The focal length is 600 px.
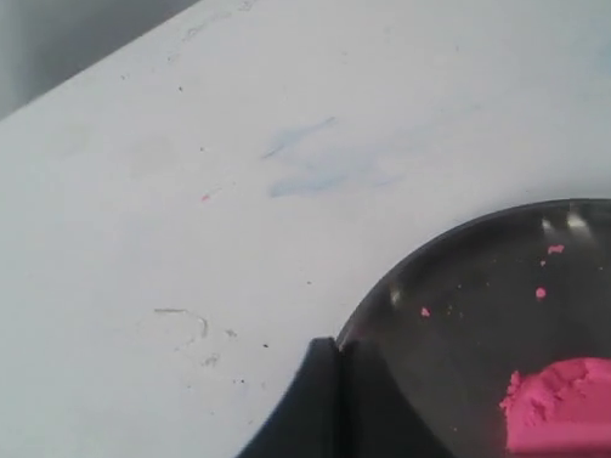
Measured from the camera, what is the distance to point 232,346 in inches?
11.82

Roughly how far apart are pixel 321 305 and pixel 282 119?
14.5 centimetres

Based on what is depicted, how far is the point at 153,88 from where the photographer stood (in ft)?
1.437

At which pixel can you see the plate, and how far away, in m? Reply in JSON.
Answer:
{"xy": [458, 280], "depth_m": 0.294}

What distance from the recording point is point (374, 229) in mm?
329

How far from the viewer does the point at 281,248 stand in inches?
13.06

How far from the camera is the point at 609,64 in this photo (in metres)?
0.378

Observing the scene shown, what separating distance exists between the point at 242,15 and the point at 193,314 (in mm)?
267

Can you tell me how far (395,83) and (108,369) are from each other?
0.819 ft

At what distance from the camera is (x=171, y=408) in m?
0.287

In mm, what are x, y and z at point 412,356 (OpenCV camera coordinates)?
(50, 59, 276)

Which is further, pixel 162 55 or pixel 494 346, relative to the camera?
pixel 162 55

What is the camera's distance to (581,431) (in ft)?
0.757

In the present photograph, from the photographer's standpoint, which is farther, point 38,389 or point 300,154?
point 300,154

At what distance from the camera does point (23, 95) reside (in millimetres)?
510

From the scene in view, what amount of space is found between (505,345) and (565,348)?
0.026m

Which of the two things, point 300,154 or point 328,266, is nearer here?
point 328,266

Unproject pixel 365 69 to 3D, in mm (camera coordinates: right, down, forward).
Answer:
(41, -111, 413)
